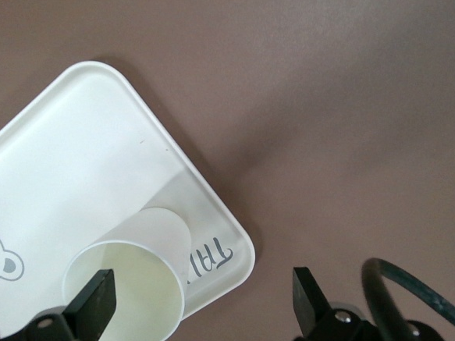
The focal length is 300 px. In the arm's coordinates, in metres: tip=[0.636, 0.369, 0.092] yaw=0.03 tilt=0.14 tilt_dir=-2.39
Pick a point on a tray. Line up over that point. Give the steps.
Tray: pixel (85, 158)
Going straight down, the gripper lands at: (220, 212)
Offset right in the picture ≈ -0.113 m
Offset up in the picture ≈ 0.045 m
Picture right, in the arm's axes = (cos(yaw), sin(yaw)) = (cos(0.03), sin(0.03)) = (1.000, 0.030)
Picture up, in the arm's axes = (-sin(yaw), cos(yaw)) = (-0.030, 1.000)
Move = offset right × picture right + offset up × picture up = -0.113 × (1.000, 0.030) + 0.045 × (-0.030, 1.000) = (-0.114, 0.042) m
Goal = tip + move = (0.636, 0.369) + (-0.114, 0.042) = (0.522, 0.411) m
Length of the move = √((-0.114)² + 0.042²) = 0.121 m
Lined up already (within 0.02 m)? 0.121 ≥ 0.02, so no
